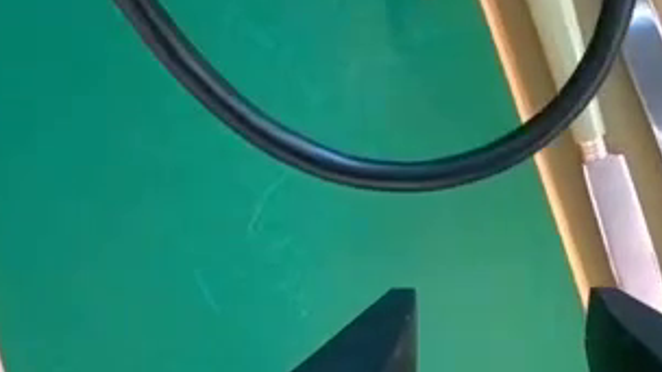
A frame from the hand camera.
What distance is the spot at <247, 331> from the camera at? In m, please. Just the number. 0.329
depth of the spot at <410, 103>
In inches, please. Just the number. 11.7
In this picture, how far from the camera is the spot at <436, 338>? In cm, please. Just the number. 31.2
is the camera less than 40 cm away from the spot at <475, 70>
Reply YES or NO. YES.
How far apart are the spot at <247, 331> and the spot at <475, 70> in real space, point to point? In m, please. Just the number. 0.154
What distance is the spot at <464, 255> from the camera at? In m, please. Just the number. 0.303
